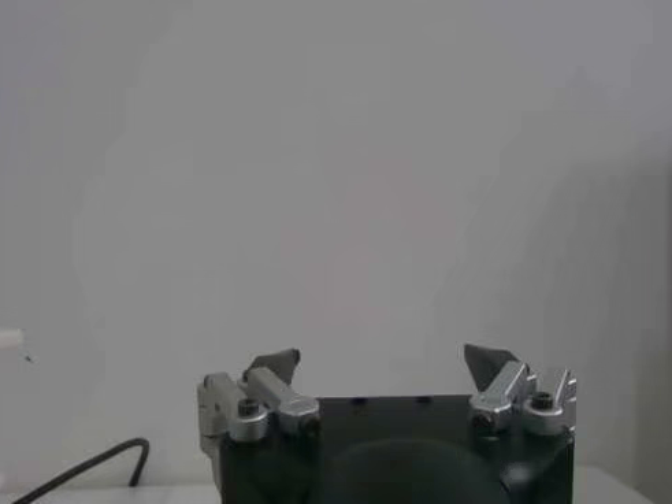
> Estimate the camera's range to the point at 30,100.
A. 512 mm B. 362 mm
A
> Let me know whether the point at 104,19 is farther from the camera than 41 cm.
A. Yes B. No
A
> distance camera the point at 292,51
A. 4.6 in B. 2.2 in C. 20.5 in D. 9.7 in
C
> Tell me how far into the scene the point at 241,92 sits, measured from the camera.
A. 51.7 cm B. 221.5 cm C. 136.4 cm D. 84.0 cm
A
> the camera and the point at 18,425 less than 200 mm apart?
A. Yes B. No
B
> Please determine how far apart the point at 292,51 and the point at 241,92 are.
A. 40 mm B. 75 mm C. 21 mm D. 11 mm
B
